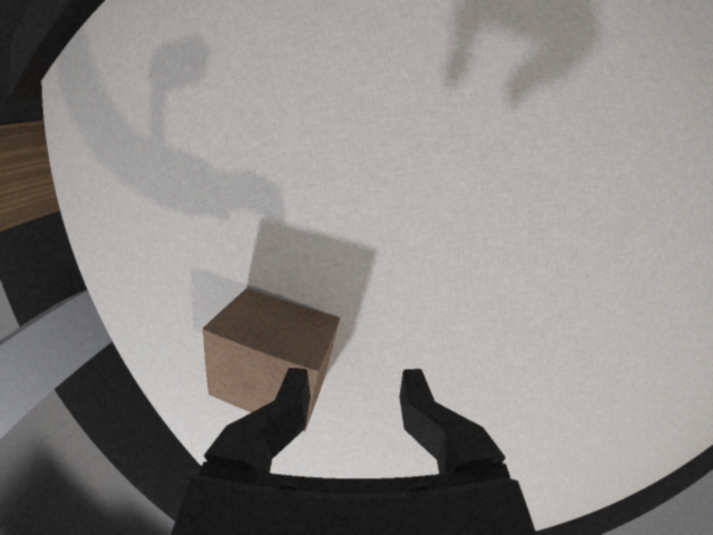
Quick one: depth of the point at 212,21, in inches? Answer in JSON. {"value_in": 7.2}
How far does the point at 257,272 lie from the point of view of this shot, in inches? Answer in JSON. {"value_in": 10.3}
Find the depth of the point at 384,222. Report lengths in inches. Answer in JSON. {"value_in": 9.0}
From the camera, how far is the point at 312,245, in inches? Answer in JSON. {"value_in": 9.6}
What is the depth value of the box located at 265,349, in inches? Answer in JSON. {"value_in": 7.9}
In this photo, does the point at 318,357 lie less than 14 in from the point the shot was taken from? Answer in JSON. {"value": true}
